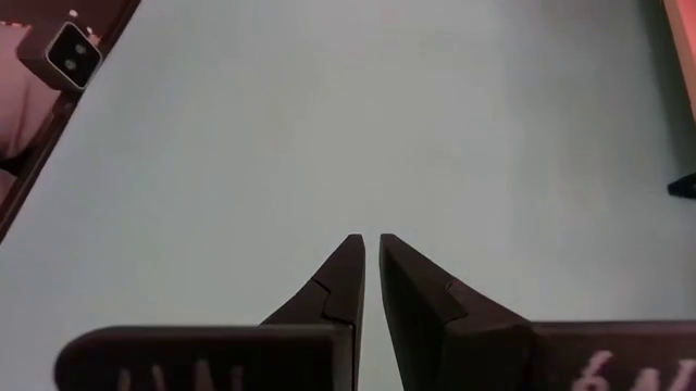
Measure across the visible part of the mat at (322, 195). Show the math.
Actual span ≈ 52.4 cm
Endpoints: (29, 195), (668, 195)
Span in the image = 668 - 29 = 639 px
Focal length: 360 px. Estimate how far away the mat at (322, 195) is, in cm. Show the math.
Depth = focal length * actual span / span in the image = 360 * 52.4 / 639 = 29.5 cm
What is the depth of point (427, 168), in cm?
30.1
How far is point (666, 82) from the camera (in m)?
0.346
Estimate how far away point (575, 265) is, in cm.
27.0
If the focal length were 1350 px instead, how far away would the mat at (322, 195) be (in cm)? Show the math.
Depth = focal length * actual span / span in the image = 1350 * 52.4 / 639 = 110.7 cm
